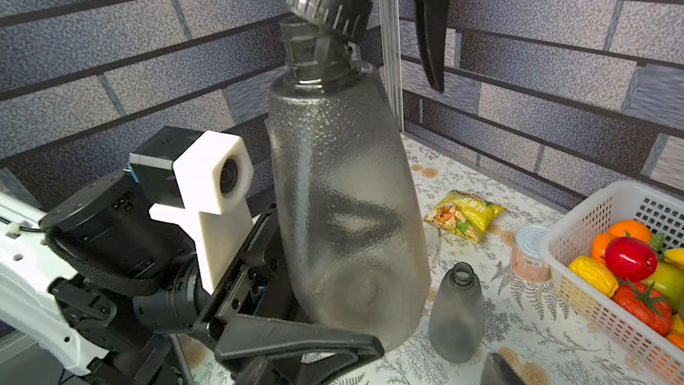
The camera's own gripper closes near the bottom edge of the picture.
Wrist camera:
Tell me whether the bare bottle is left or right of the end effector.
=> right
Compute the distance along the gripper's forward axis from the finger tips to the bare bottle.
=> approx. 0.259 m
